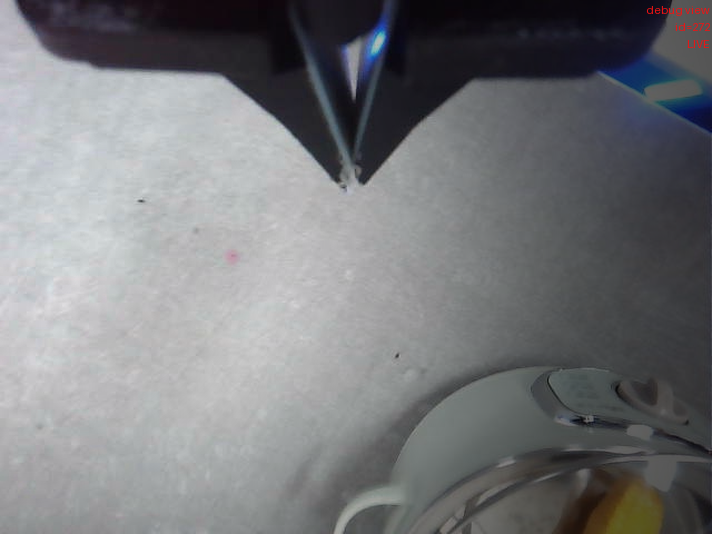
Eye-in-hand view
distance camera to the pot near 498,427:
302 millimetres
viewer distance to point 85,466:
477 millimetres
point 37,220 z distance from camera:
443 millimetres
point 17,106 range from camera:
428 millimetres
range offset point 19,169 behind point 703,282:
73 millimetres
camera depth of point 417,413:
415 millimetres
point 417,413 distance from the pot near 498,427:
120 millimetres
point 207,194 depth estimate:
413 millimetres
